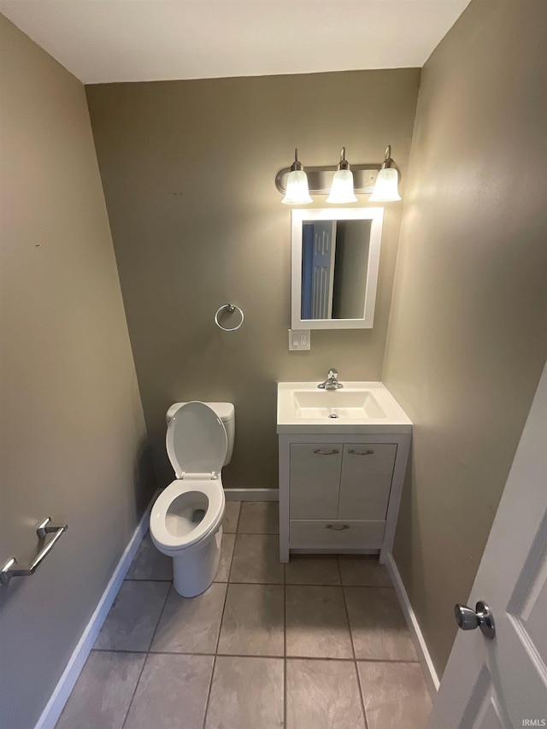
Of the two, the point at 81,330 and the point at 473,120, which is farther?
the point at 81,330

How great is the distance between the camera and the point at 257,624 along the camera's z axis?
4.64 feet

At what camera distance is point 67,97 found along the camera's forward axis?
4.10ft

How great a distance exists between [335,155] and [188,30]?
70 centimetres

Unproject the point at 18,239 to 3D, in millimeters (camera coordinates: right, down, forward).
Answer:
(-839, -410, 1015)

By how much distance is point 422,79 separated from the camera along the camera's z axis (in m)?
1.28

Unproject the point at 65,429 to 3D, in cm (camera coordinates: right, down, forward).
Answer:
(-82, 26, 122)

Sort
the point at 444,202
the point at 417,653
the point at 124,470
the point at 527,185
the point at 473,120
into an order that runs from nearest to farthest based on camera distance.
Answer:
the point at 527,185
the point at 473,120
the point at 444,202
the point at 417,653
the point at 124,470

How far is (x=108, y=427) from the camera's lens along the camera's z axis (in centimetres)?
154

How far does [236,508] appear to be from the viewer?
6.84 feet

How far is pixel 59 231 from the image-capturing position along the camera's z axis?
3.94ft

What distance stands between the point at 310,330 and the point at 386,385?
1.78ft

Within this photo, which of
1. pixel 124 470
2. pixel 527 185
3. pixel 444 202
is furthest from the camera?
pixel 124 470

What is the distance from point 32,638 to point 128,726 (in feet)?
1.60

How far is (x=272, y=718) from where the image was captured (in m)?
1.13

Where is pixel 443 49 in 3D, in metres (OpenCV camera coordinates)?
(0.61, -1.13, 1.11)

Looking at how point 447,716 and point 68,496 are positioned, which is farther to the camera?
point 68,496

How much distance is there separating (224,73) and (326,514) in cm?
209

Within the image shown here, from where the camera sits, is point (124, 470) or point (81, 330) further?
point (124, 470)

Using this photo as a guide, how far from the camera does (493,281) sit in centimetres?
83

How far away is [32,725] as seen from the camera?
1.04 metres

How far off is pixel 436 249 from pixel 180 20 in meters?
1.17

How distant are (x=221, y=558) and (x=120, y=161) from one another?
2106 millimetres
